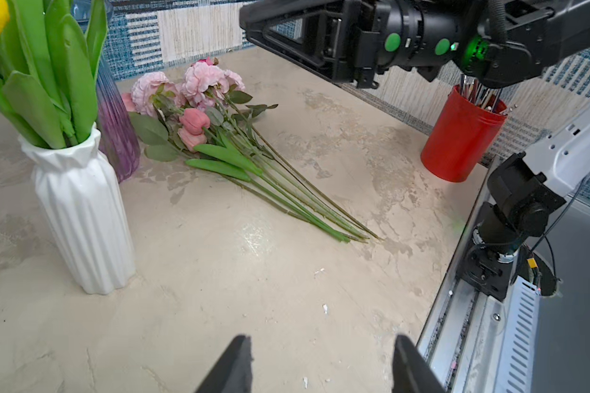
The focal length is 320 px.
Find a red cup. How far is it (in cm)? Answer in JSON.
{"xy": [466, 129], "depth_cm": 58.3}
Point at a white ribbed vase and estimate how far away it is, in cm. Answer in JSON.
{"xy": [74, 177], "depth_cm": 25.6}
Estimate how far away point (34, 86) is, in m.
0.188
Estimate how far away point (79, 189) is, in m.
0.261
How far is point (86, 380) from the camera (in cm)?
28.9
